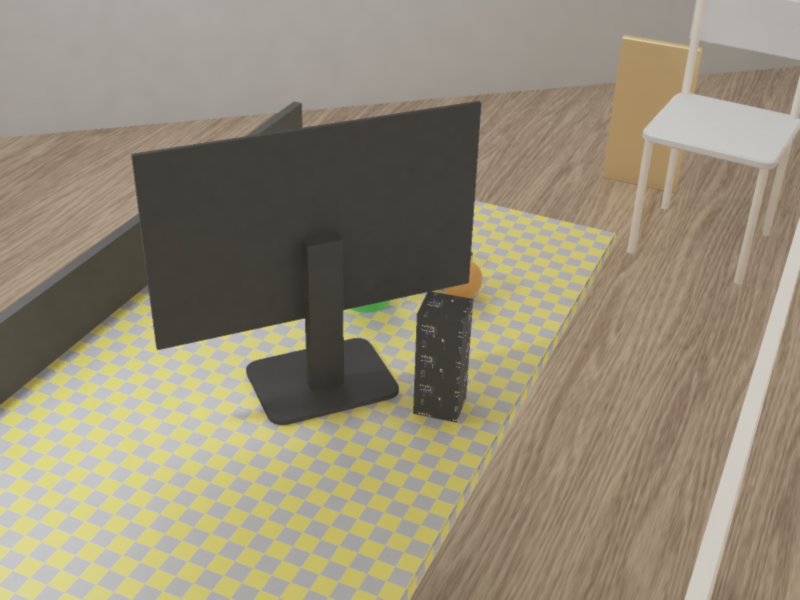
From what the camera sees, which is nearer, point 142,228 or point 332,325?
point 142,228

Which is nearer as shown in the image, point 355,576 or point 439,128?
point 355,576

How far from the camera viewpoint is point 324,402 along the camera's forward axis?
1.689 metres

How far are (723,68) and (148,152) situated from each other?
4337 mm

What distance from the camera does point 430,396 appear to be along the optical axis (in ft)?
5.432

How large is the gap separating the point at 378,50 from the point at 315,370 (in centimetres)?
321.4

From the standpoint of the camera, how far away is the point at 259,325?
1.635 m

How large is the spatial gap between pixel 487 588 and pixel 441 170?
4.060 ft

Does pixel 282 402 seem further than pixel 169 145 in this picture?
No

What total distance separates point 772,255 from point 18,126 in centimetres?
302.3

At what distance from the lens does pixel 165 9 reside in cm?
432.9

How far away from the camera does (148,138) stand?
445.9 centimetres

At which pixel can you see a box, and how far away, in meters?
(442, 355), 1.607 meters

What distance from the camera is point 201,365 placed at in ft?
5.835

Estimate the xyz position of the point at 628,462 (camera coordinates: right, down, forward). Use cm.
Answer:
(61.2, 43.5, 286.0)

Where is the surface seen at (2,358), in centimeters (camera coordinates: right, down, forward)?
(-61.7, 9.1, 165.9)

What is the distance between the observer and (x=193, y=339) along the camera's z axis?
160.0 centimetres

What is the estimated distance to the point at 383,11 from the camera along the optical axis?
4.580 meters
